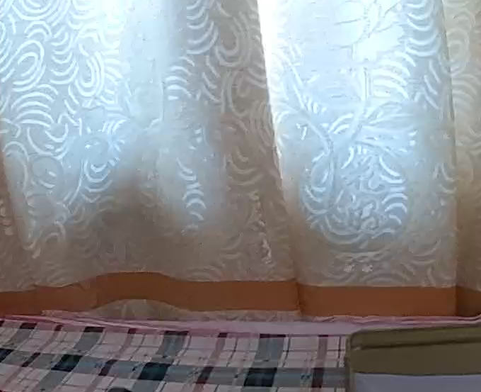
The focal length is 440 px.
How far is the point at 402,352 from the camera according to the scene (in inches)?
9.78

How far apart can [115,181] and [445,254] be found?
1.032 feet

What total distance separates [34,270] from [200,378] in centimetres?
22.3

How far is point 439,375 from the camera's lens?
0.246 meters

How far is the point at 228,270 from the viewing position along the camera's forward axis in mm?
379

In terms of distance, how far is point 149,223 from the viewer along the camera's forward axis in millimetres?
409

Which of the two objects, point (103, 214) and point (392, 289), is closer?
point (392, 289)

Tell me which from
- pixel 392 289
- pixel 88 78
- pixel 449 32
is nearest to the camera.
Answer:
pixel 449 32

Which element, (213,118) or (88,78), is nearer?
(213,118)

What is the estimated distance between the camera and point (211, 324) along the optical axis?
0.370 meters

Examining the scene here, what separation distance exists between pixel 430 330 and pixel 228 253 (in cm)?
18.6

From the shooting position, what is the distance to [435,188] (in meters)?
0.320

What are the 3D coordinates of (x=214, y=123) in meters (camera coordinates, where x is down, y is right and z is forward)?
(-0.057, -0.021, 0.340)

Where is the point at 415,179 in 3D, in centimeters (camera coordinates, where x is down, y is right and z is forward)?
(-1.6, 13.6, 32.1)

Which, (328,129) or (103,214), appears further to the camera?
(103,214)

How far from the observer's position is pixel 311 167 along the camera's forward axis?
1.135ft

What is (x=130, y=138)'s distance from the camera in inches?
15.93

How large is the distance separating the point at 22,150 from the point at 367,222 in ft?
1.046

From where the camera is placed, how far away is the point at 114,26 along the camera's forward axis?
1.261 ft

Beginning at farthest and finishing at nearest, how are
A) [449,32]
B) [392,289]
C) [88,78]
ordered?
[88,78] → [392,289] → [449,32]

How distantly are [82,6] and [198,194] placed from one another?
22.3 centimetres

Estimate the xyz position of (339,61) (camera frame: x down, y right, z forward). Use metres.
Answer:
(-0.104, 0.071, 0.315)

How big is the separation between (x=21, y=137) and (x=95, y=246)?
13.4 centimetres
